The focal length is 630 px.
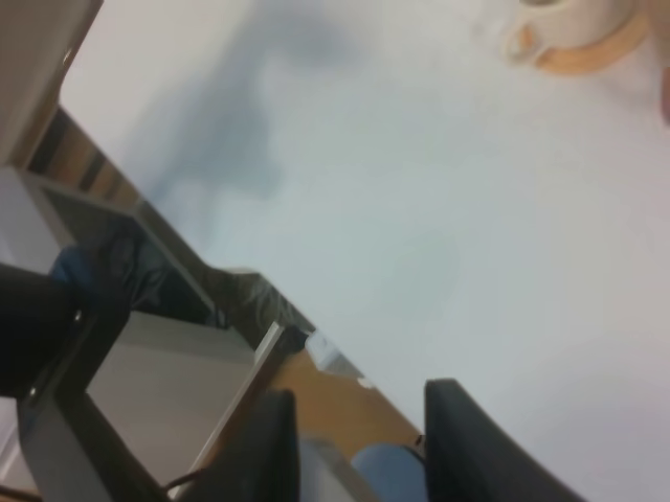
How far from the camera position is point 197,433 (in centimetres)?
129.8

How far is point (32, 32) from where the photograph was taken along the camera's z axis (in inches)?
85.22

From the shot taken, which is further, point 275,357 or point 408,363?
point 275,357

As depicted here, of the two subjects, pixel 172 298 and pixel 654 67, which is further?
pixel 172 298

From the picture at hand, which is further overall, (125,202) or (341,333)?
(125,202)

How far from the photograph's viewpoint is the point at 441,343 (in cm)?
33.2

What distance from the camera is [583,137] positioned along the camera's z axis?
1.050ft

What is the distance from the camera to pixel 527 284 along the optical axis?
0.314 metres

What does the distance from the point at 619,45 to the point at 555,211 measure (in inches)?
3.49

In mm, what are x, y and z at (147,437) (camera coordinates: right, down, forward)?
(-355, 350, 1217)

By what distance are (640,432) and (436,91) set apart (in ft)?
0.717

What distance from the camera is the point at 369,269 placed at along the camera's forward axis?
1.221ft

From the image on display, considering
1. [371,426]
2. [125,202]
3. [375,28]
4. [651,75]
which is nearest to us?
[651,75]

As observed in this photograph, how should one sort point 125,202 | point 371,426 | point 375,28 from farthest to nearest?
point 125,202 > point 371,426 > point 375,28

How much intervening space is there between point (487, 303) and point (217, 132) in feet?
0.890

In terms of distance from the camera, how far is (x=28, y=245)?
1247mm

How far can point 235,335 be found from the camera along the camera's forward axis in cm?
135.3

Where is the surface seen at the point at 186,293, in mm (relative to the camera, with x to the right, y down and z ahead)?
(-344, 91, 1489)

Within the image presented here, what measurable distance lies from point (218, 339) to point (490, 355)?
102.1 centimetres

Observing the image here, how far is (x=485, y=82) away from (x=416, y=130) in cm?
4.8

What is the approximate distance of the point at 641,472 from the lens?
26.4 centimetres

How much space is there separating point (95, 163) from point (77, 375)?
178.9cm

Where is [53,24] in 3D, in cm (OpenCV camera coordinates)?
(-95.4, -78.8, 218.0)
